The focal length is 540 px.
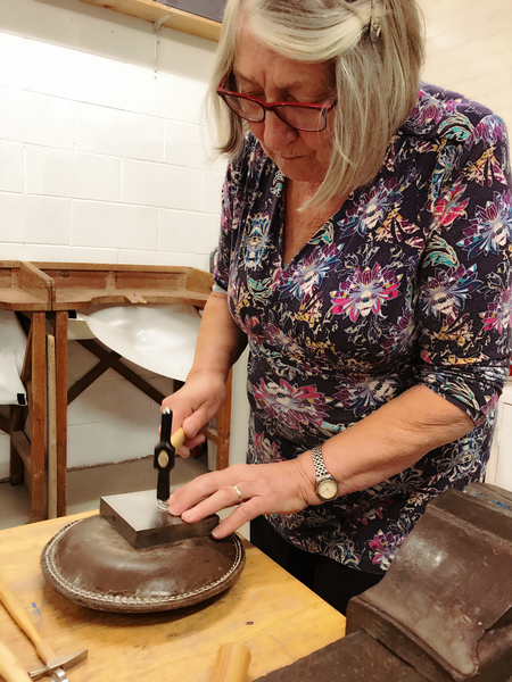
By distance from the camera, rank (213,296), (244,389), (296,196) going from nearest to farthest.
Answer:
(296,196) → (213,296) → (244,389)

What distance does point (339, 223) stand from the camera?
91cm

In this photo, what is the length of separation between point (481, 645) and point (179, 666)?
0.35m

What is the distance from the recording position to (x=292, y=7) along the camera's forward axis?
30.0 inches

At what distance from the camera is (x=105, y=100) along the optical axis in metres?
2.72

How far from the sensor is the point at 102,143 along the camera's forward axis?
2.75m

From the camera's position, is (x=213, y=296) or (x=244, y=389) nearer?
(x=213, y=296)

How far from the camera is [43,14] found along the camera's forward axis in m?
2.51

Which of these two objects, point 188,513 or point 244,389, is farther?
point 244,389

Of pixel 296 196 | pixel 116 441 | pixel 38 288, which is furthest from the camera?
pixel 116 441

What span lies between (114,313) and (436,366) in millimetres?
1821

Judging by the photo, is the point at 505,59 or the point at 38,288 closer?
the point at 38,288

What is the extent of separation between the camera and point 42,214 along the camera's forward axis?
2660 millimetres

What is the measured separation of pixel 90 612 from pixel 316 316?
21.4 inches

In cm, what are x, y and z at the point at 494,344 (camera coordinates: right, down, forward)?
(36, 1, 83)

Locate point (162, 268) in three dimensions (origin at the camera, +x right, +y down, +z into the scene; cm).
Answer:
(-49, -38, 283)

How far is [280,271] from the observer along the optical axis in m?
0.96

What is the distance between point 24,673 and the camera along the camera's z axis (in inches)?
23.8

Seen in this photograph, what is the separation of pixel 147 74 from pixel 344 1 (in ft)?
7.75

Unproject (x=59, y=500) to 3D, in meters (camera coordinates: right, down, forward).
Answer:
(-0.82, 0.67, 2.26)

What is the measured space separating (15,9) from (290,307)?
2385 millimetres

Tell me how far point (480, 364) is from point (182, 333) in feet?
6.12

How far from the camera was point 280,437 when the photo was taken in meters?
1.08
